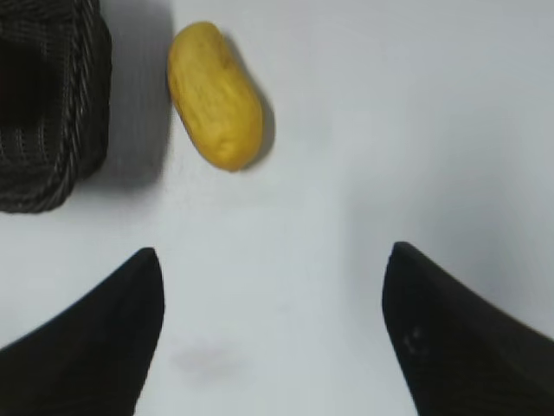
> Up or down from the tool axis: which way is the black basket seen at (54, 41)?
up
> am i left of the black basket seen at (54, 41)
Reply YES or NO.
NO
